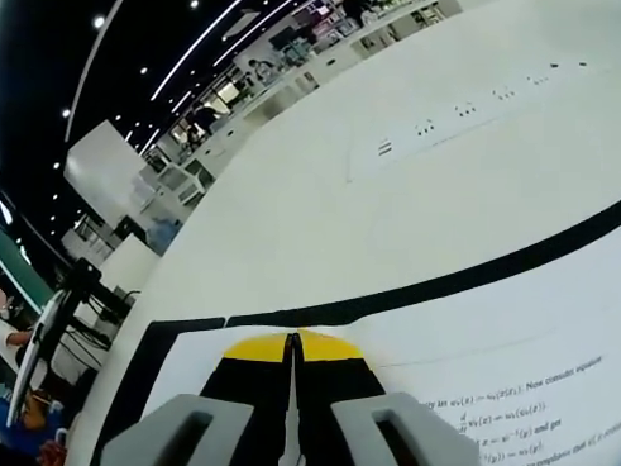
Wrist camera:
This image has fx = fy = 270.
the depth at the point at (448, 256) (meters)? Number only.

0.120

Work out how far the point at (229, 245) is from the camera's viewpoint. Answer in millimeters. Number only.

308

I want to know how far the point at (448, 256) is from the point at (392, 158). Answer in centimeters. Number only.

11.9

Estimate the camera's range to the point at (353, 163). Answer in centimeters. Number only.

25.1

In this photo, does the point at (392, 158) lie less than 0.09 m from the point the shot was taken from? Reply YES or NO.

NO

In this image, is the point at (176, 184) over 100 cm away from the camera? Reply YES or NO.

YES

